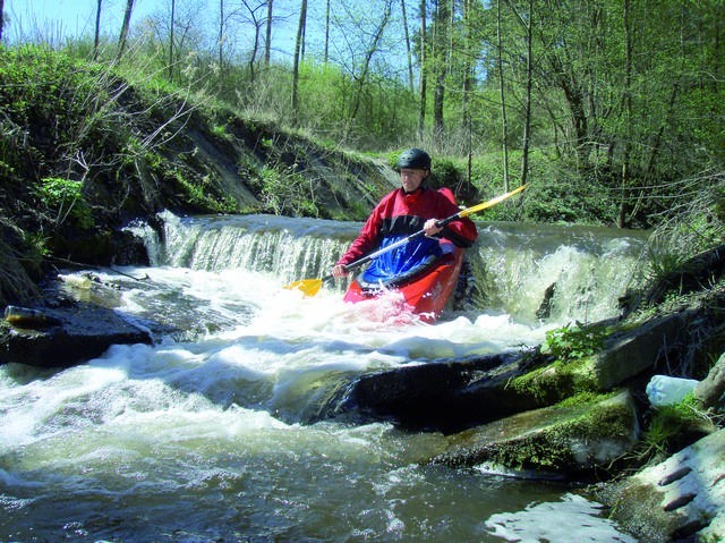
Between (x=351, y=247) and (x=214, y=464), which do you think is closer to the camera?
(x=214, y=464)

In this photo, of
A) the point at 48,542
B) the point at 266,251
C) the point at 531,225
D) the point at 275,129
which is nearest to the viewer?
the point at 48,542

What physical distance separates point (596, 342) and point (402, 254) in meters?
3.04

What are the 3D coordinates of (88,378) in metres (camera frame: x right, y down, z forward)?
(-1.72, 0.67, 3.99)

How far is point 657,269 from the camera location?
3.62 metres

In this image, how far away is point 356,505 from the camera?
7.85 feet

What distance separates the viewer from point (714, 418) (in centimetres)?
248

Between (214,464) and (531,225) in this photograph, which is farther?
(531,225)

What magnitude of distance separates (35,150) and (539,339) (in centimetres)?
563

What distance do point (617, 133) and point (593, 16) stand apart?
7.14 feet

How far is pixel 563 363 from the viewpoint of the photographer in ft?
9.95

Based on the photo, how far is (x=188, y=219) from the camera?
27.4 ft

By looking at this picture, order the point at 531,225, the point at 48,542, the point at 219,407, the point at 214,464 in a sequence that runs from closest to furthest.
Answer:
the point at 48,542, the point at 214,464, the point at 219,407, the point at 531,225

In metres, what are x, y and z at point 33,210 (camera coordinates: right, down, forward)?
(-3.24, -0.60, 6.27)

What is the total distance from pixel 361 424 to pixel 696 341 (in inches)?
64.9

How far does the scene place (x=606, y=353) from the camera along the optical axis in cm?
290

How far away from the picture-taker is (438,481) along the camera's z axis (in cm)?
261

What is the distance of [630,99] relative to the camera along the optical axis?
9.34 metres

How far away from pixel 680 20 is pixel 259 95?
24.9 feet

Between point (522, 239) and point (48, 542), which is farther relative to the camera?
point (522, 239)

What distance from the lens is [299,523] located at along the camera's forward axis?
225 centimetres

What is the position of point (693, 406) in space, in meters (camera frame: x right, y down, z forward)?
(1.33, 0.54, 2.55)

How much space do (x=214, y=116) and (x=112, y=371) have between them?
8.10 m
